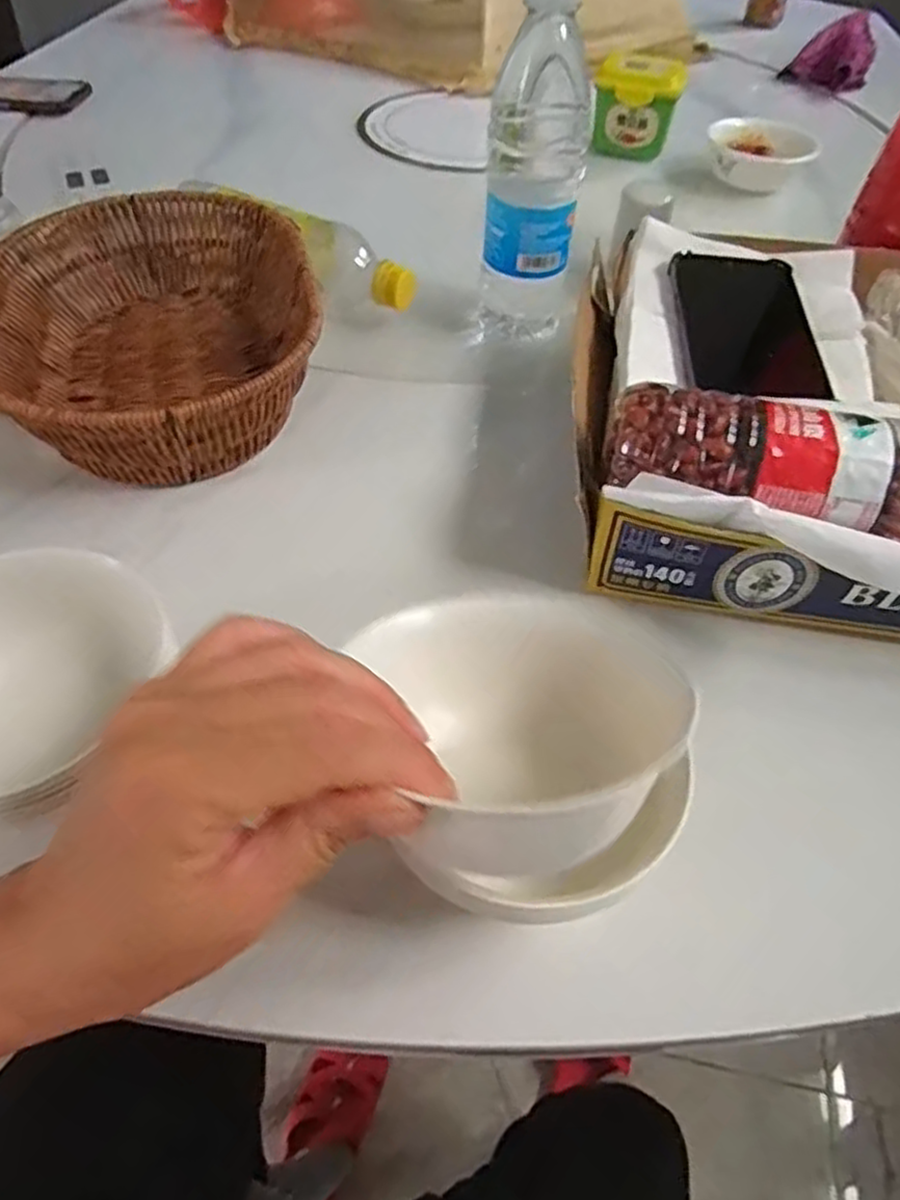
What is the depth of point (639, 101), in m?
0.730
